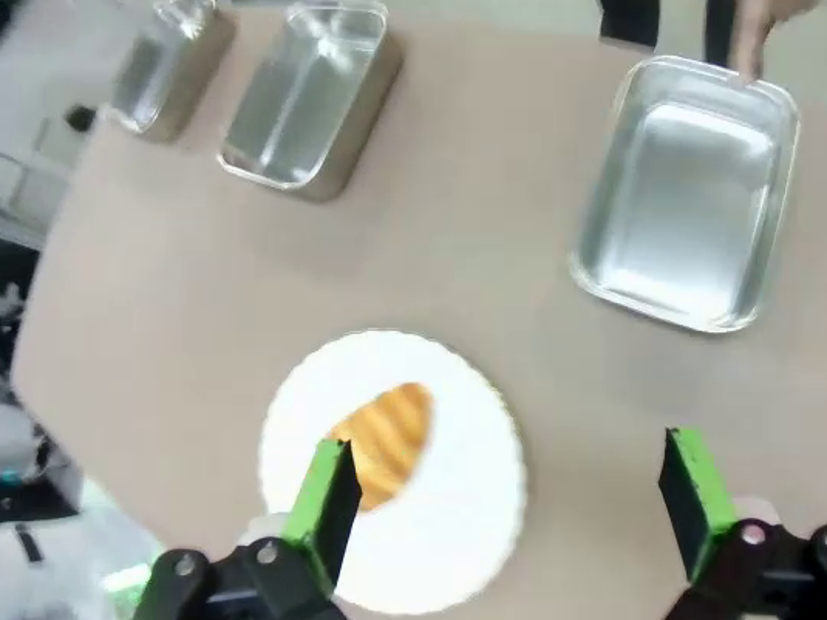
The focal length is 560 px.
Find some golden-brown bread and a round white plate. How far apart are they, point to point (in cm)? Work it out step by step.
Golden-brown bread: at (388, 429), depth ≈ 38.7 cm
Round white plate: at (422, 552), depth ≈ 39.1 cm
Gap in the image plane ≈ 10.2 cm
Depth gap = 39.1 - 38.7 = 0.4 cm
Straight-line distance = √(gap in the image plane² + depth gap²) = √(10.2² + 0.4²) = 10.2 cm
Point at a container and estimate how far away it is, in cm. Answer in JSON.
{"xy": [316, 95], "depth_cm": 50.9}
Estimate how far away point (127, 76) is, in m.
0.57
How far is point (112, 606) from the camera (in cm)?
56.6
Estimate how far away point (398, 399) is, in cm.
39.9
